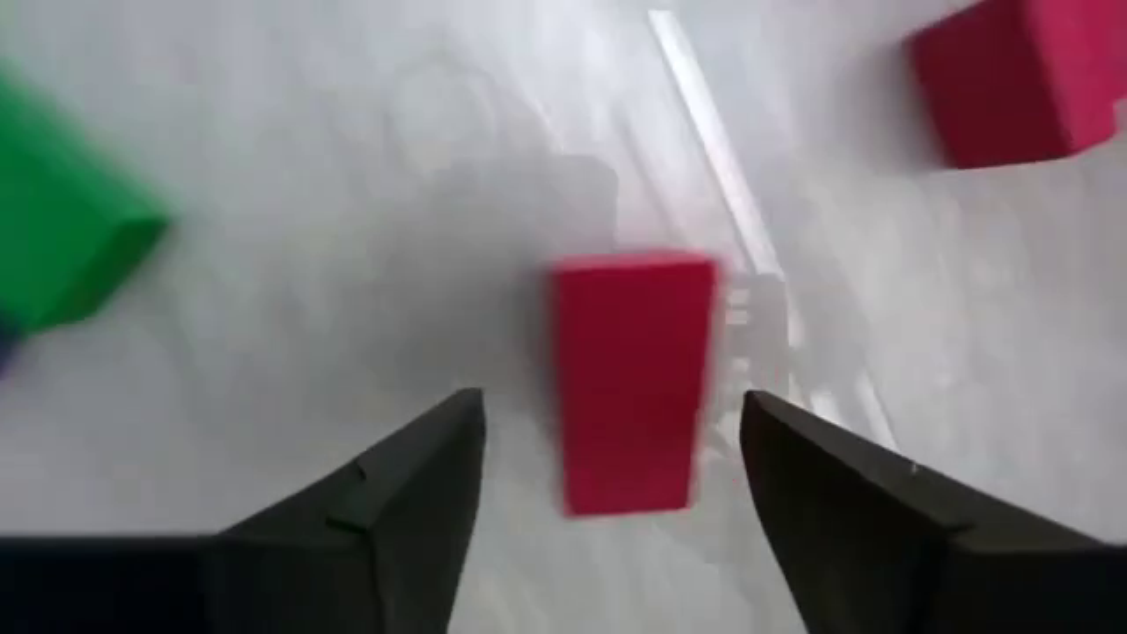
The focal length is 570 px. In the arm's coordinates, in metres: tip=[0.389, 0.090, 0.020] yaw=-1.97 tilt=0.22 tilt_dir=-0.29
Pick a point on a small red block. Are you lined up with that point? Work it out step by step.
Small red block: at (629, 381)
Spot straight below the gripper: (614, 404)
Offset right in the picture: about 0.003 m
Offset up in the picture: about 0.004 m
Picture right, in the arm's axes = (cos(yaw), sin(yaw)) = (cos(-1.97), sin(-1.97)) = (-0.389, -0.921)
Picture up, in the arm's axes = (-sin(yaw), cos(yaw)) = (0.921, -0.389)
Move = offset right * picture right + offset up * picture up = 0.003 * (-0.389, -0.921) + 0.004 * (0.921, -0.389) = (0.003, -0.004) m
Target = tip + move = (0.389, 0.090) + (0.003, -0.004) = (0.392, 0.086) m
Distance to move = sqrt(0.003^2 + (-0.004)^2) = 0.005 m
Lined up (within 0.02 m)? 0.005 < 0.02, so yes
